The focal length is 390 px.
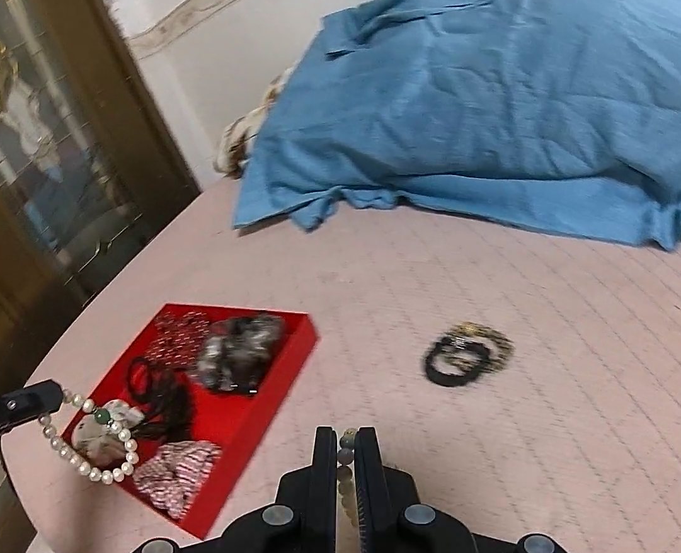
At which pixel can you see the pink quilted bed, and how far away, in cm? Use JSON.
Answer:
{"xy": [598, 469], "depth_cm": 20.4}

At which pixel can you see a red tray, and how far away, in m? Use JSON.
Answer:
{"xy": [291, 365], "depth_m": 0.352}

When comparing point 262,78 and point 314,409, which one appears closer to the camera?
point 314,409

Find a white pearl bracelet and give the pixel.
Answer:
[92,463]

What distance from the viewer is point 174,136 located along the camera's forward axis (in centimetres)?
117.2

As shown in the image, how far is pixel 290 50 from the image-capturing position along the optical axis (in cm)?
88.6

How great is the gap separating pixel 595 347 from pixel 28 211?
4.073 ft

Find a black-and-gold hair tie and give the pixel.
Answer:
[469,359]

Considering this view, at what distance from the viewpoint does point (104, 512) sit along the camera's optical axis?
0.912 feet

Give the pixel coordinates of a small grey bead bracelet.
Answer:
[345, 472]

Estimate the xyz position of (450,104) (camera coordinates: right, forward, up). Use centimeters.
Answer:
(14.5, 47.4, 23.7)

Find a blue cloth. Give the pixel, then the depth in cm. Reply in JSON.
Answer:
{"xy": [546, 85], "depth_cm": 38.9}

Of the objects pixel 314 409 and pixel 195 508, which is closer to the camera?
pixel 195 508

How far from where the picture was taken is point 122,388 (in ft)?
1.36

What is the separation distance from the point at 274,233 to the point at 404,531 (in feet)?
1.92

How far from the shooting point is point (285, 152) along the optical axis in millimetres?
659

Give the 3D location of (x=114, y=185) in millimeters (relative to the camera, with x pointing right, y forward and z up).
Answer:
(-696, 1044, 310)

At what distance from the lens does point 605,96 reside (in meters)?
0.35

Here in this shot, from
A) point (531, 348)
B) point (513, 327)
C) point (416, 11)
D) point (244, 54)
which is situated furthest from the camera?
point (244, 54)

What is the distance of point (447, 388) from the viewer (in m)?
0.30

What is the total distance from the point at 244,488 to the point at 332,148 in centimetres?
50.4

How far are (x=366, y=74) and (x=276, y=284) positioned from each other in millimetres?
413

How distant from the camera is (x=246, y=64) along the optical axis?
0.97 m
